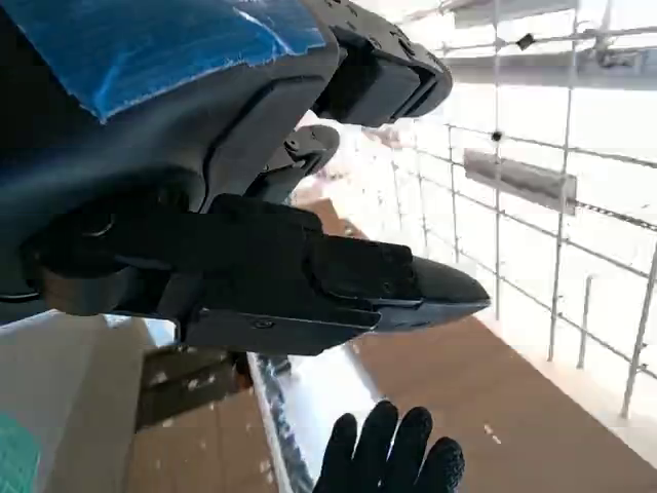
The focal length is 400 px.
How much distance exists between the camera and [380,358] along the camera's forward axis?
2689mm

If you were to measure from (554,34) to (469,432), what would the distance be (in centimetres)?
228.5

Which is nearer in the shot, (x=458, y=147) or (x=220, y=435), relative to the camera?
(x=220, y=435)

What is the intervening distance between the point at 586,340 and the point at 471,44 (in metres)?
2.213

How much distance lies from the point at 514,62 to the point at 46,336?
3.177 metres

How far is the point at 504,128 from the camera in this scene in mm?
2932

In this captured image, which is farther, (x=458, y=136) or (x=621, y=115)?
(x=458, y=136)

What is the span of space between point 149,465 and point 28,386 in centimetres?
90.2

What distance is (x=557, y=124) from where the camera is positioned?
8.251ft

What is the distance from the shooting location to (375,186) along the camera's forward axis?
4.584 m

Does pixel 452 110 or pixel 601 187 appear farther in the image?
pixel 452 110

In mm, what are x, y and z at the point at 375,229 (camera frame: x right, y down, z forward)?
(552, -225, 4644)

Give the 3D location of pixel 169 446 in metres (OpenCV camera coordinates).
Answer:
(-0.947, 1.186, 2.403)

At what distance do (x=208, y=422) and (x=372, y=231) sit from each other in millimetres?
2763

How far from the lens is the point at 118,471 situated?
2.205m

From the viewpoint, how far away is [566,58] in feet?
7.425

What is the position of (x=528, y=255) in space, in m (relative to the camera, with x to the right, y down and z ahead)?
(1.516, 0.046, 3.023)

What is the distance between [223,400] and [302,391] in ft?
1.923

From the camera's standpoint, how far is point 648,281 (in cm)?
218.5

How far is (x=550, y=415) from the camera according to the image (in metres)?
2.121

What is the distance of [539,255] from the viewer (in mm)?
2913
